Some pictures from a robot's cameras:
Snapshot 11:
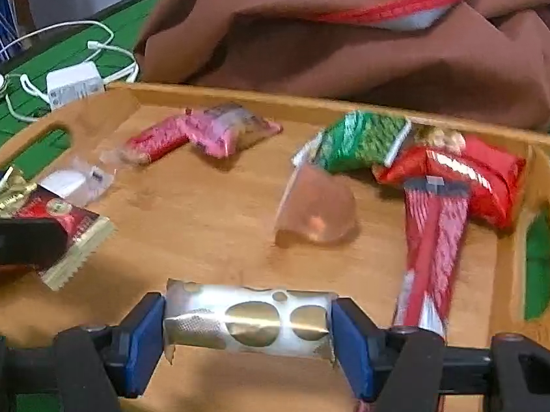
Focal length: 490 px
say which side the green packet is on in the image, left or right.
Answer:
right
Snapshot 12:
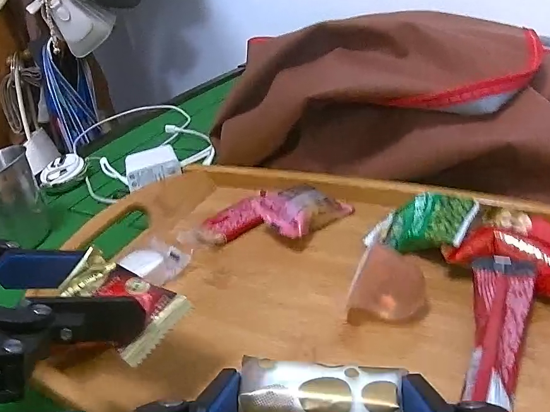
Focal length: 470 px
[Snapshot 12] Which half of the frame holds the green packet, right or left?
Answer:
right
